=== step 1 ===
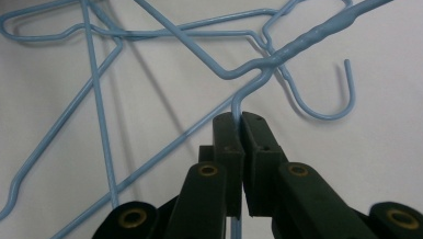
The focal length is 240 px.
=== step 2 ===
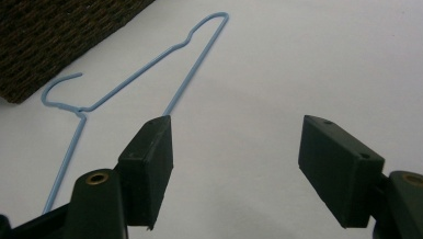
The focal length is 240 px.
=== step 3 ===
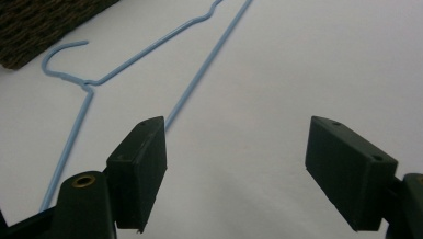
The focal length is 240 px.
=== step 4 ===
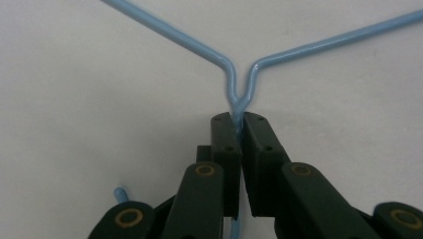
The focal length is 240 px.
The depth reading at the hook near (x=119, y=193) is 11.4 centimetres.
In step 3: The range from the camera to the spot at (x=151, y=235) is 16.7 centimetres.
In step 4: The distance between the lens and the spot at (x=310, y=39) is 11.1 centimetres.
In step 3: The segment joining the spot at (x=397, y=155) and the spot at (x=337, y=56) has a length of 9.9 centimetres.
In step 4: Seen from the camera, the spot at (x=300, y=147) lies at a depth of 11.0 centimetres.
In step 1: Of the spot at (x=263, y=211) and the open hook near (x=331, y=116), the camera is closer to the spot at (x=263, y=211).
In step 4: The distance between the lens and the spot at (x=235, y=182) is 7.4 centimetres.
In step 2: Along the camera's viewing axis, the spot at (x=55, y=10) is 30.3 centimetres out.
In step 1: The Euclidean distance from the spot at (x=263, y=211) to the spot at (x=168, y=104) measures 13.1 centimetres.
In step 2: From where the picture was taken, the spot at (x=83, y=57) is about 35.0 centimetres away.
